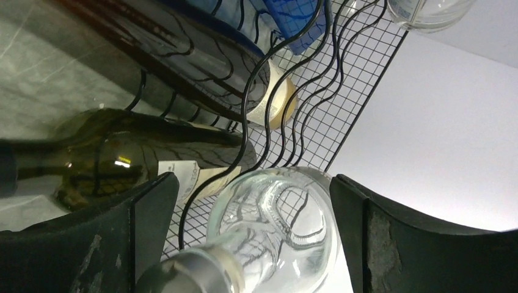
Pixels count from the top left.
**Question:** fingertips to the dark green wine bottle @ 113,148 under 3 centimeters?
**Answer:** no

